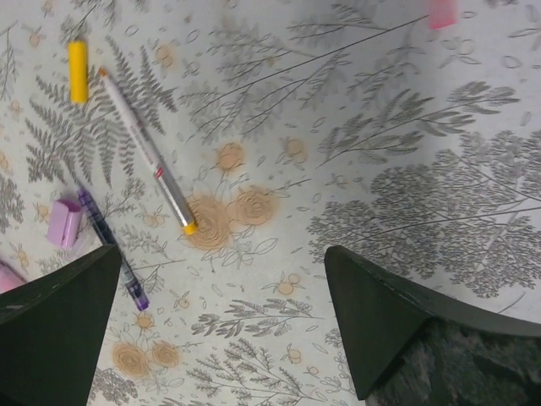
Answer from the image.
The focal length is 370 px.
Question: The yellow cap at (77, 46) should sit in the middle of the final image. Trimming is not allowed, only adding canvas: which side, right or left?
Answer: Left.

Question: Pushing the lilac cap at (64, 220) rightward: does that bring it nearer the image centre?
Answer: Yes.

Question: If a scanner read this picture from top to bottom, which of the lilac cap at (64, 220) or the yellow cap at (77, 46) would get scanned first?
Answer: The yellow cap.

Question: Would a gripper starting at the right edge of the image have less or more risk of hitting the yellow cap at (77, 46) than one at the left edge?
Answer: Less.

